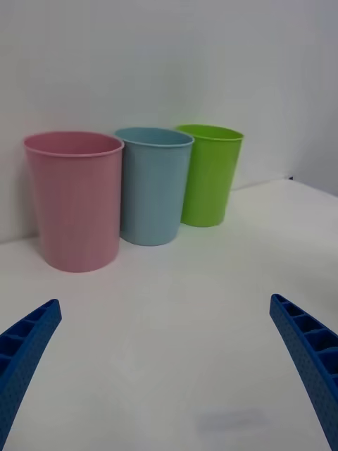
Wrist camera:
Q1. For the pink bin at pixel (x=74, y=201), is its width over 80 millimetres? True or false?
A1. True.

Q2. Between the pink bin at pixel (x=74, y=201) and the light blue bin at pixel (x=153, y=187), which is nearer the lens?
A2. The pink bin.

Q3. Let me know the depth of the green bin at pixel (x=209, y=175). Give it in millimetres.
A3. Around 632 millimetres.

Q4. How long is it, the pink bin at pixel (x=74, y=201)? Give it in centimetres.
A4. Around 26.7 centimetres.

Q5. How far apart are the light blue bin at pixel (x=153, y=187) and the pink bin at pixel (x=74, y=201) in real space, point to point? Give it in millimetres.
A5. Around 160 millimetres.

